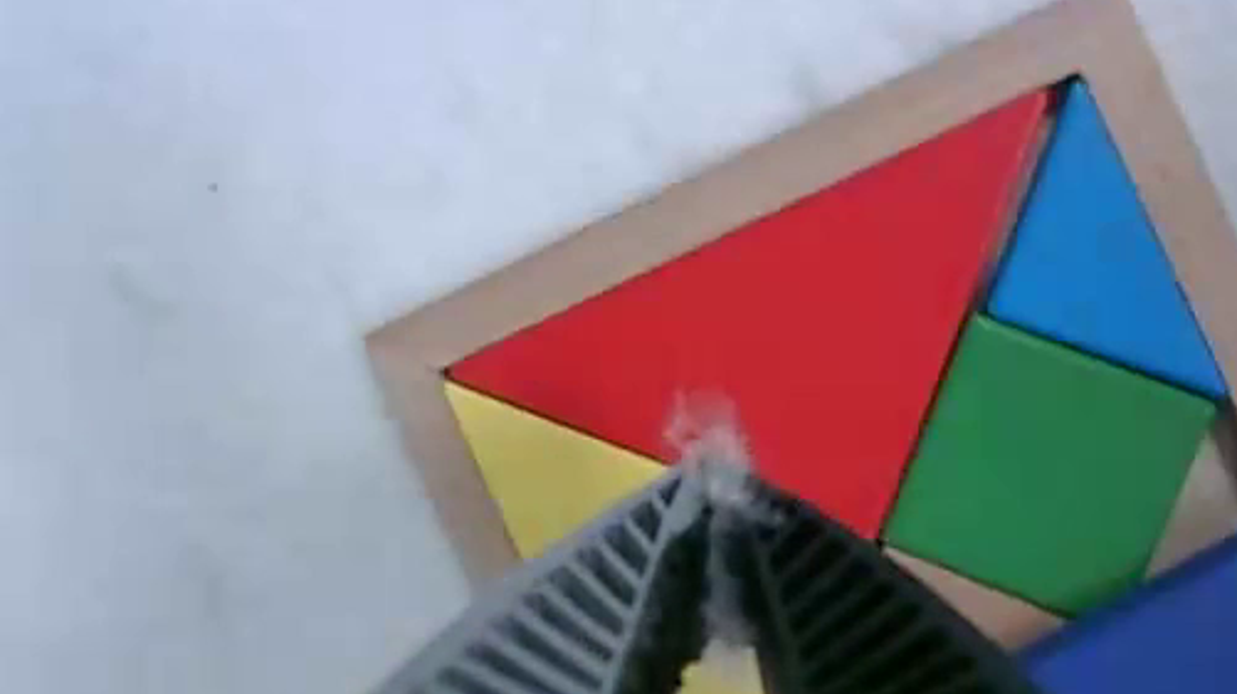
How far is the red triangle at (816, 314) from where the picture was taken?
[A] 8.7 cm [B] 15.6 cm [C] 27.8 cm [D] 49.6 cm
Answer: [B] 15.6 cm
What would you say the width of the green square is?
[A] 6.1 cm [B] 3.4 cm [C] 1.9 cm [D] 11.0 cm
Answer: [B] 3.4 cm
What depth would a depth sensor at the camera report for the yellow triangle at (551, 475)?
[A] 16.3 cm [B] 8.9 cm
Answer: [A] 16.3 cm
Find the depth of the green square.
[A] 15.1 cm [B] 50.5 cm [C] 8.3 cm [D] 27.7 cm
Answer: [A] 15.1 cm
Could you estimate how far the blue triangle at (1161, 673) is from the camera?
[A] 9.4 cm [B] 14.8 cm
Answer: [B] 14.8 cm
